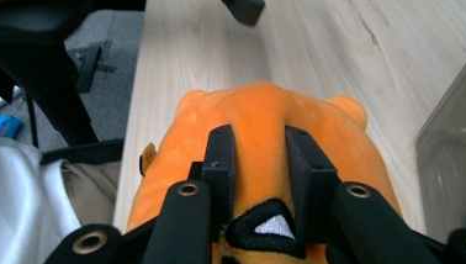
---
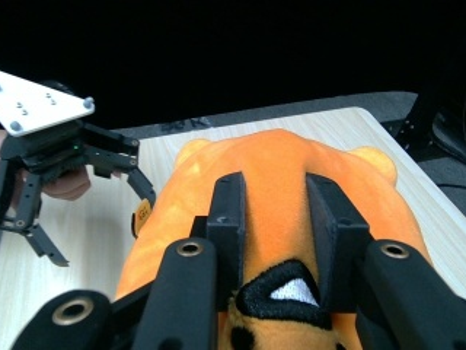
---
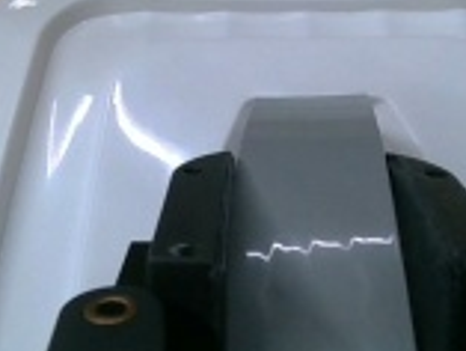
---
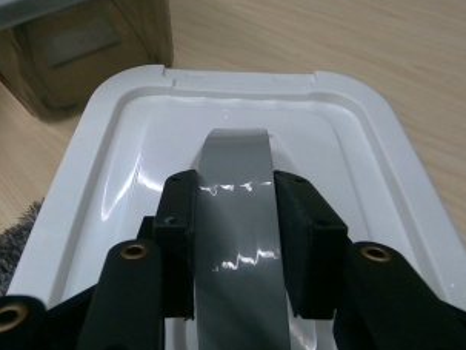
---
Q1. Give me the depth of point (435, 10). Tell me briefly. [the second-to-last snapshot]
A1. Measured from the camera, point (435, 10) is 6.7 inches away.

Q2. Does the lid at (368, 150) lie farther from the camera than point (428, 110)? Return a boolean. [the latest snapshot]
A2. False

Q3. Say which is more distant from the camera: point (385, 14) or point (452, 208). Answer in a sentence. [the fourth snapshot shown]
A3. Of point (385, 14) and point (452, 208), the more distant from the viewpoint is point (385, 14).

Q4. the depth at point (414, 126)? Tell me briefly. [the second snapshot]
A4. The camera is separated from point (414, 126) by 59.2 inches.

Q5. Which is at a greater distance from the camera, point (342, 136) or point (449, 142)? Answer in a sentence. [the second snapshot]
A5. Between point (449, 142) and point (342, 136), the one that lies farther from the camera is point (449, 142).

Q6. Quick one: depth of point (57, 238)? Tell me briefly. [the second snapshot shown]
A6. Along the camera's viewing axis, point (57, 238) is 15.8 inches out.

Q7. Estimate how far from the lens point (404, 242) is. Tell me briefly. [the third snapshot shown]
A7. The depth at point (404, 242) is 3.4 inches.

